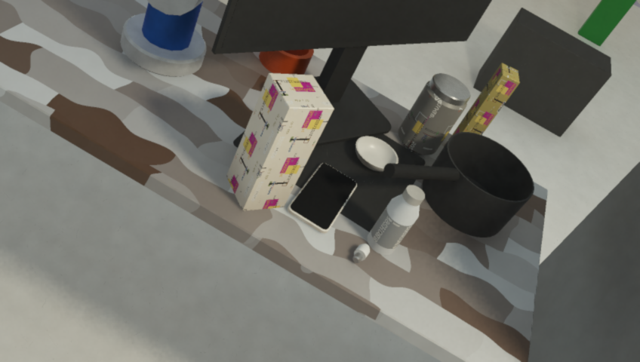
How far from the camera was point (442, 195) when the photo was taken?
1097mm

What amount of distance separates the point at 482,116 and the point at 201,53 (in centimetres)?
52.3

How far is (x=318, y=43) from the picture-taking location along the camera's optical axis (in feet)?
3.428

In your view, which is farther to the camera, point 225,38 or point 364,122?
point 364,122

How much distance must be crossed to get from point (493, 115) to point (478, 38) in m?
2.295

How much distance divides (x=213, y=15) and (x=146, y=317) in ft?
2.243

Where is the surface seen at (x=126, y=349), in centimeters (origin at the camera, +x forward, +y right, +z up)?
(138.4, -41.5, -36.1)

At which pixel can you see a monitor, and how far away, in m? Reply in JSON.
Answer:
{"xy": [348, 40], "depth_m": 1.084}

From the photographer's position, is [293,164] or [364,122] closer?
[293,164]

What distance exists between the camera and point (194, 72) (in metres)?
1.135

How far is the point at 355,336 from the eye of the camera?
1649 mm

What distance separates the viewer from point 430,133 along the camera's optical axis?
118.6 cm

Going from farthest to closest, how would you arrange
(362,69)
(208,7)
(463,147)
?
(362,69) > (208,7) > (463,147)

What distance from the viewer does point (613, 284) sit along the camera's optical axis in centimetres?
106.0

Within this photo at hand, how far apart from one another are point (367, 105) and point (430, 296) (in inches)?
17.25

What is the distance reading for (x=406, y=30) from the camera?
1.160m

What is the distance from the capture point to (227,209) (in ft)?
3.060

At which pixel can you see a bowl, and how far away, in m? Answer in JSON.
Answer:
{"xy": [375, 153], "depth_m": 1.164}

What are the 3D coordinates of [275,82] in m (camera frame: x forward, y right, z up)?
(0.845, -0.059, 0.129)
